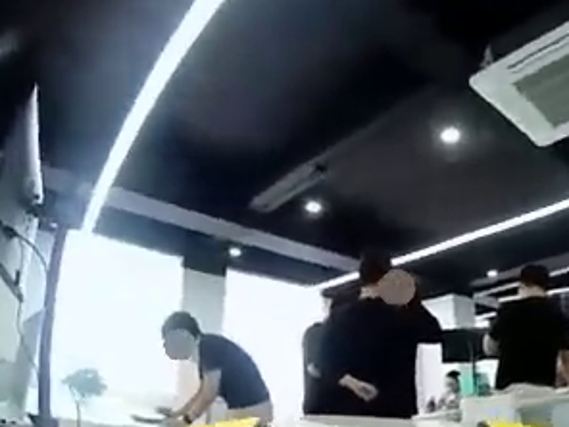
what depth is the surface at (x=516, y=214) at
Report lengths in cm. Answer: Its depth is about 365.4 centimetres.
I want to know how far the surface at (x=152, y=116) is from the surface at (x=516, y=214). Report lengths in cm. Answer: 351.7 centimetres
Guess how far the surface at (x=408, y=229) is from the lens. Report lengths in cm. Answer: Roughly 433.9 centimetres.
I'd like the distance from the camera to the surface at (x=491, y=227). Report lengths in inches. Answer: Close to 146.5 inches.
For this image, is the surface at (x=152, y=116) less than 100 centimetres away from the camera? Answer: No
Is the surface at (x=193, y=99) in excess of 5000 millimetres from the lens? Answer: No
